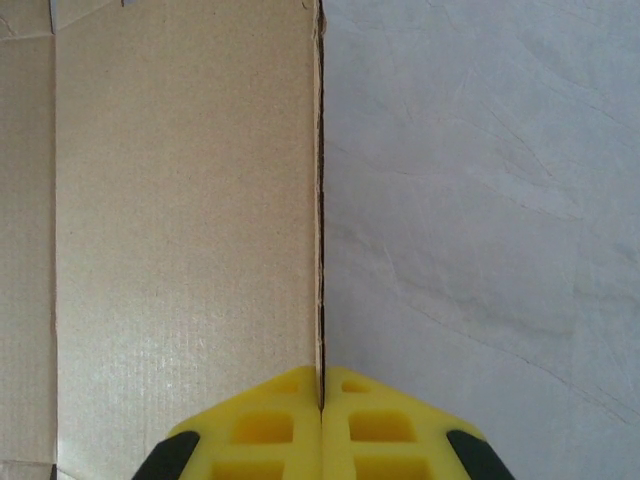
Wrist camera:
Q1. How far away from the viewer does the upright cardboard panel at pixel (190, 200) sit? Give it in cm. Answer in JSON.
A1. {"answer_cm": 15.0}

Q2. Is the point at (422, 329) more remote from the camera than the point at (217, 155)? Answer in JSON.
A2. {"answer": true}

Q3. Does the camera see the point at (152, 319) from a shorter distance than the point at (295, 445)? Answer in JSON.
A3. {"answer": false}

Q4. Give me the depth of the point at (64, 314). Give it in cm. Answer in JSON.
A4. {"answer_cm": 16.4}

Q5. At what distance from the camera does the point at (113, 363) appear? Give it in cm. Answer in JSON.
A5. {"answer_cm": 15.5}

